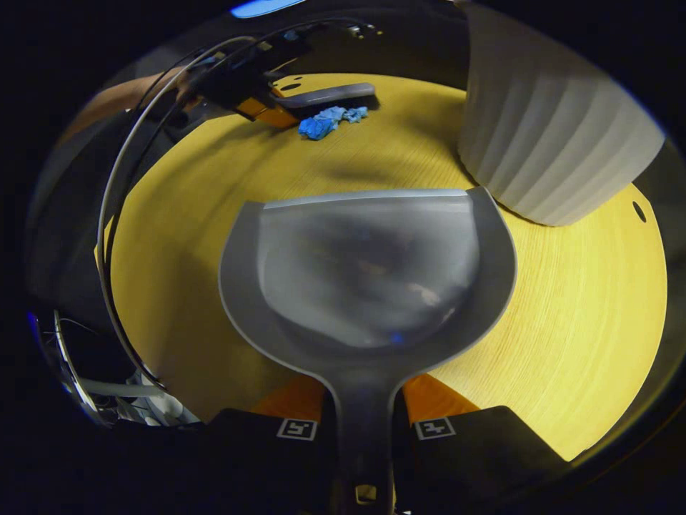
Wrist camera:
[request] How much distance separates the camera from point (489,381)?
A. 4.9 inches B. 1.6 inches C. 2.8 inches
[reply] A. 4.9 inches
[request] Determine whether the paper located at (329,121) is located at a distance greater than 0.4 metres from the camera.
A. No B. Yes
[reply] A. No
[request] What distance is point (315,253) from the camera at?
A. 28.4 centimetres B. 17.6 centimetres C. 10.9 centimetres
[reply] B. 17.6 centimetres
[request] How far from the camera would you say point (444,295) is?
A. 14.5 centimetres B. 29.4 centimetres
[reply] A. 14.5 centimetres
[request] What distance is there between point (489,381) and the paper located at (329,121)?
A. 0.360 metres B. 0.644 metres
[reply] A. 0.360 metres
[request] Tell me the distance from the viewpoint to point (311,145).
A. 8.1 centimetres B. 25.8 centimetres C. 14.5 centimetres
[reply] B. 25.8 centimetres
